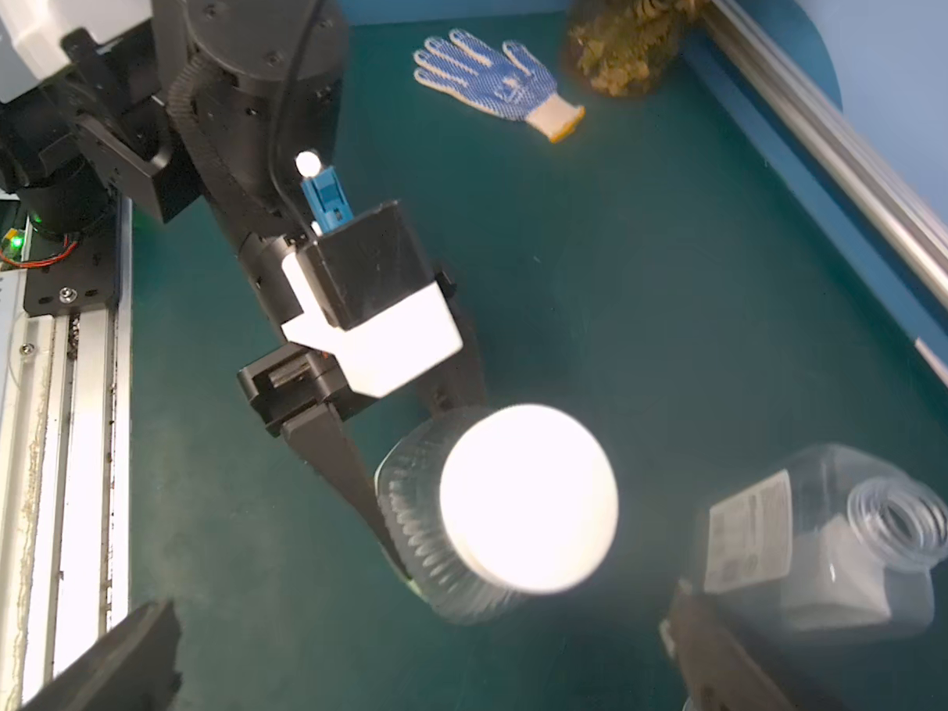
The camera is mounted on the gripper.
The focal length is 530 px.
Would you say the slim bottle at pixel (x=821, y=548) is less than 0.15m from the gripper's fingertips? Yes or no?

no

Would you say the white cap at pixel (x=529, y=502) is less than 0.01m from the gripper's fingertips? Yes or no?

no

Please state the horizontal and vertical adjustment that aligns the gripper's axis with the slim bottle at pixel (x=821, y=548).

0.204m to the right and 0.128m down

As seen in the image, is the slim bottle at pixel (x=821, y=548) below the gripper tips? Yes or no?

no

